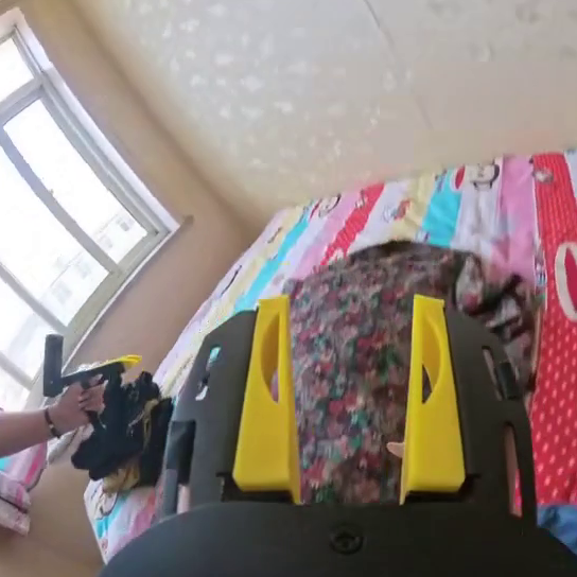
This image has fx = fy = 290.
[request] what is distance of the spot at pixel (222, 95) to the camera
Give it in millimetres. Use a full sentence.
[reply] From the viewpoint of this photo, the spot at pixel (222, 95) is 1285 mm away.
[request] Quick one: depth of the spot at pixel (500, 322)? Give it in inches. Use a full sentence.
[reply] From the lens, the spot at pixel (500, 322) is about 17.2 in away.
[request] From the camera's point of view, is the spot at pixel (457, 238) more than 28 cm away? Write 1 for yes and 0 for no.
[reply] 1
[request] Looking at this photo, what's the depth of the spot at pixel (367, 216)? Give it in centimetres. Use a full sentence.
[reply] The spot at pixel (367, 216) sits 102.8 cm from the camera.
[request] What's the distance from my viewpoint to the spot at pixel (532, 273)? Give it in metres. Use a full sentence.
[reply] From the viewpoint of this photo, the spot at pixel (532, 273) is 0.454 m away.
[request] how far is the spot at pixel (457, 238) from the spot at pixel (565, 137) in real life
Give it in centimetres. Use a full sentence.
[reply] The segment joining the spot at pixel (565, 137) and the spot at pixel (457, 238) has a length of 54.1 cm.
